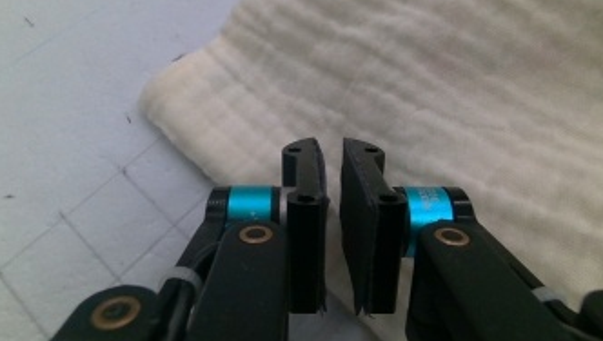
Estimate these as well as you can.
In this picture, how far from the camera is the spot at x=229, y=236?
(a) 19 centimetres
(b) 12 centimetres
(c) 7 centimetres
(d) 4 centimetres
c
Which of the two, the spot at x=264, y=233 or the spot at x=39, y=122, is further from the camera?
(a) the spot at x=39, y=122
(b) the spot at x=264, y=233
a
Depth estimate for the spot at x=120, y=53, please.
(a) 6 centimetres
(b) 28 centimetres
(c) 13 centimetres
c
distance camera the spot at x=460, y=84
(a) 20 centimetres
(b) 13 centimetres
b
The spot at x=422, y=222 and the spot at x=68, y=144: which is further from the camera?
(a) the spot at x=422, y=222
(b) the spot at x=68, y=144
b
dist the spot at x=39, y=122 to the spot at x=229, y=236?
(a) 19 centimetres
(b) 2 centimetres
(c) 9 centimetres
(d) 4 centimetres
c
